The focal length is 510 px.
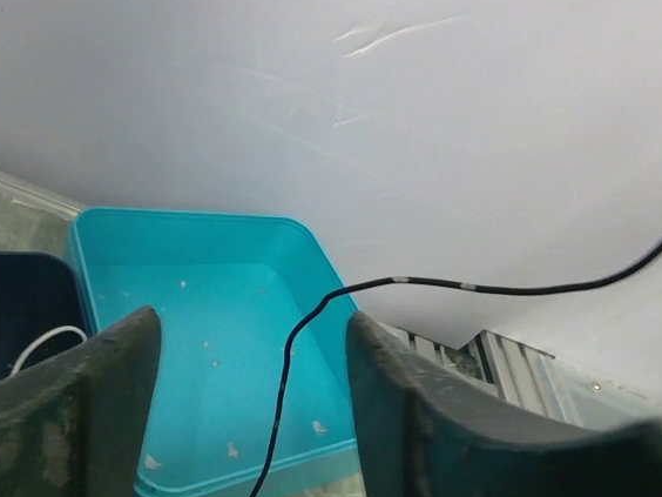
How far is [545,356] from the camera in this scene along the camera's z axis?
0.539 metres

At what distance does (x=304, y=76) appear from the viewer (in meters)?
0.353

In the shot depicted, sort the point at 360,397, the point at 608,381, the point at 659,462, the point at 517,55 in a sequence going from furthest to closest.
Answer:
the point at 608,381 > the point at 517,55 > the point at 360,397 > the point at 659,462

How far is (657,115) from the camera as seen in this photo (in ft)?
1.260

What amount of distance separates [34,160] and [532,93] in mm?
377

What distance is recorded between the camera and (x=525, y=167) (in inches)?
15.99

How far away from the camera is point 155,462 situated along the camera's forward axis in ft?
0.848

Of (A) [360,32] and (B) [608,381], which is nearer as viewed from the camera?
(A) [360,32]

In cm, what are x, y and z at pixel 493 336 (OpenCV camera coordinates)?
(15.9, 8.7, 52.0)

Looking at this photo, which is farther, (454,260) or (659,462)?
(454,260)

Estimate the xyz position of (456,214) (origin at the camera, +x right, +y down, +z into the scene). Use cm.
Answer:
(10.1, -2.8, 43.1)

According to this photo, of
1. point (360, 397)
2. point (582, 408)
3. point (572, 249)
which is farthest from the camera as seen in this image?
point (582, 408)

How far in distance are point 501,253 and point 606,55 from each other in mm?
170

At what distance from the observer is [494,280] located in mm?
479

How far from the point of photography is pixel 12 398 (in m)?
0.075

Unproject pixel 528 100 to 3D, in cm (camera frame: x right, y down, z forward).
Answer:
(13.7, -10.3, 37.3)

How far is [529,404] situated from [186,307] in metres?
0.320

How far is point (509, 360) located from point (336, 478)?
0.258 meters

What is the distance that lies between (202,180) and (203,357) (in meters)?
0.149

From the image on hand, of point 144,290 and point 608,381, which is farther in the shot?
point 608,381

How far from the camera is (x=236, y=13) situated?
0.325 m

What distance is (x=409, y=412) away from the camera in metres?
0.083

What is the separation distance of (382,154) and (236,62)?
127mm
